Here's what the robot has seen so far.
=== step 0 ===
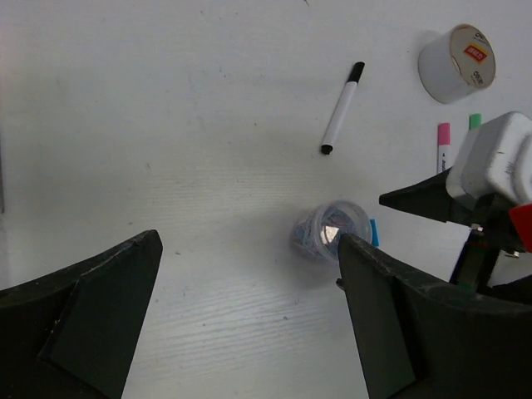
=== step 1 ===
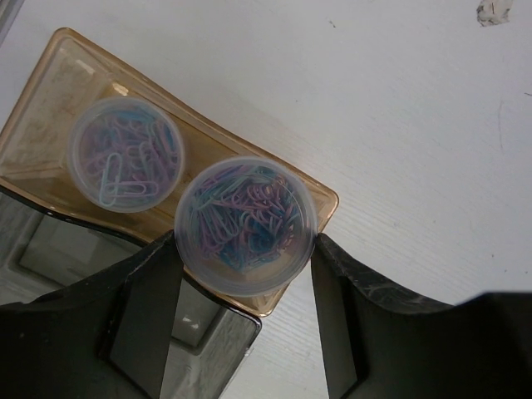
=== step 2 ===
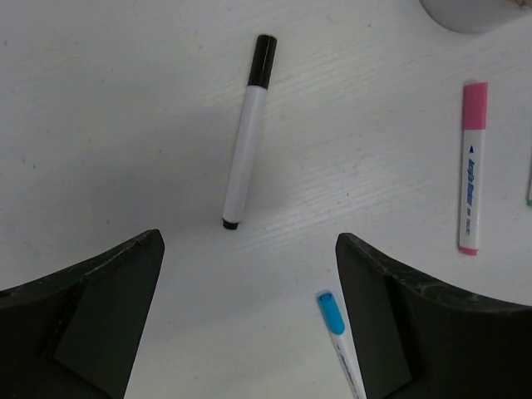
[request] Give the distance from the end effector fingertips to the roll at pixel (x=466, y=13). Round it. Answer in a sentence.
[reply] The straight-line distance between the gripper tips and the roll at pixel (x=466, y=13) is 18 centimeters.
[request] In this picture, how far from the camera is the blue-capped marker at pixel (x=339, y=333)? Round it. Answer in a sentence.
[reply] The range from the camera to the blue-capped marker at pixel (x=339, y=333) is 25 centimeters.
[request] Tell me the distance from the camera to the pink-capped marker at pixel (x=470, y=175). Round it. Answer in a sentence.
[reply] The picture puts the pink-capped marker at pixel (x=470, y=175) at a depth of 23 centimeters.
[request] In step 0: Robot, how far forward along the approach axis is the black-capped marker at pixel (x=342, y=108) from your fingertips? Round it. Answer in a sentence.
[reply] The axial distance from the jaws to the black-capped marker at pixel (x=342, y=108) is 23 centimeters.
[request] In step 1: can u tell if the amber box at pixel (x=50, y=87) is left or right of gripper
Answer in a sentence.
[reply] Compared with the jaws, the amber box at pixel (x=50, y=87) is off to the left.
